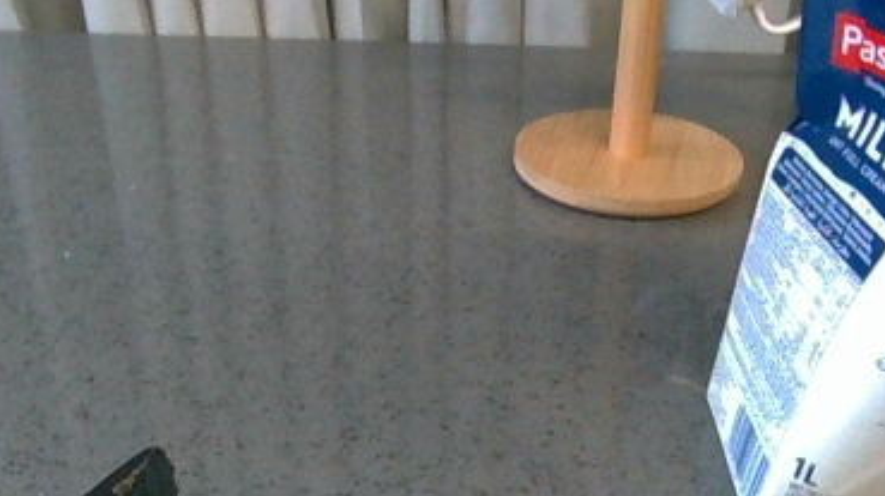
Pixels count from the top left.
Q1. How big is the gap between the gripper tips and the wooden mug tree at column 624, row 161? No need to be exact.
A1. 44 cm.

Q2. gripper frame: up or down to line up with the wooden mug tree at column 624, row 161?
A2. Down.

